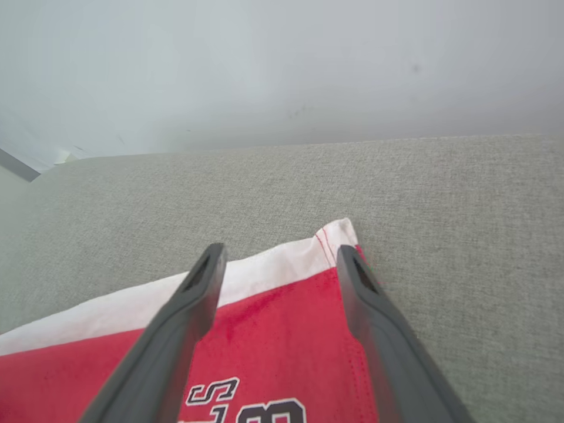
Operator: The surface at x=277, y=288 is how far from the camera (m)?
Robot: approximately 0.183 m
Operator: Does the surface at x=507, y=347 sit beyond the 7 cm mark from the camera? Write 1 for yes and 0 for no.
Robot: 1
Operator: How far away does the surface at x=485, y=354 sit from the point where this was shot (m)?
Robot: approximately 0.137 m
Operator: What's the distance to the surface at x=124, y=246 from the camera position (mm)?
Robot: approximately 285 mm
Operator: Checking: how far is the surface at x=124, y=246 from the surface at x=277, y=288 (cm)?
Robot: approximately 18.5 cm
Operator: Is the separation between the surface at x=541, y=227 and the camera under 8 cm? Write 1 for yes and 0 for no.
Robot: 0
